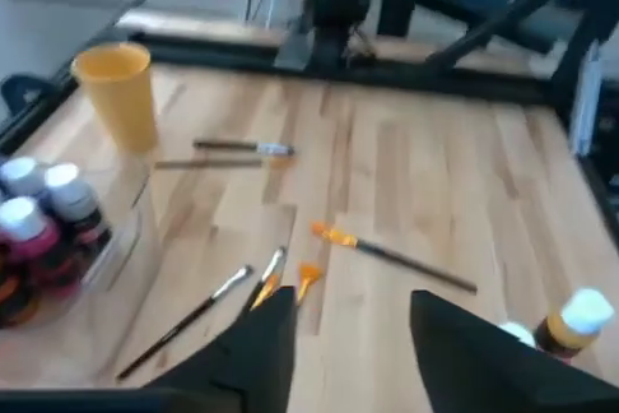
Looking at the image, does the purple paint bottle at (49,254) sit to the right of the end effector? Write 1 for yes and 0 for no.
0
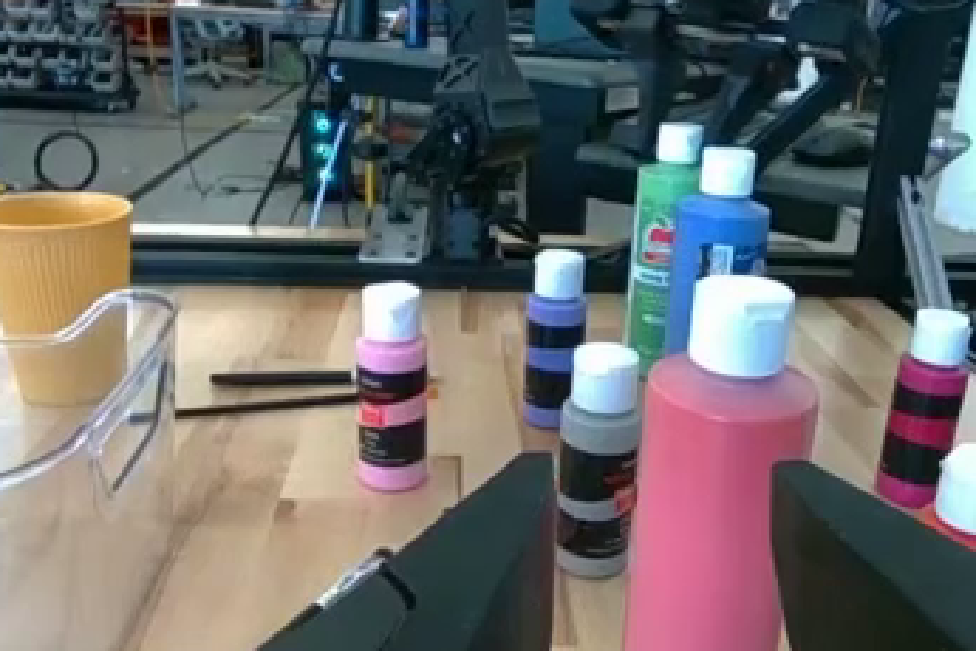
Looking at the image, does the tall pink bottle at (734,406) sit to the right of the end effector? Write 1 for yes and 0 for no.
1
